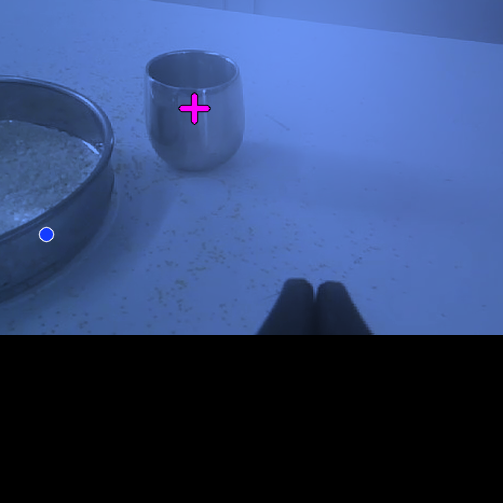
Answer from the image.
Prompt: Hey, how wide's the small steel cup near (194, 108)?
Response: The physical width of the small steel cup near (194, 108) comes out to 2.8 in.

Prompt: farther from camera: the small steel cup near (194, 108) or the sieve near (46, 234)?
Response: Of the small steel cup near (194, 108) and the sieve near (46, 234), the one with the larger depth is the small steel cup.

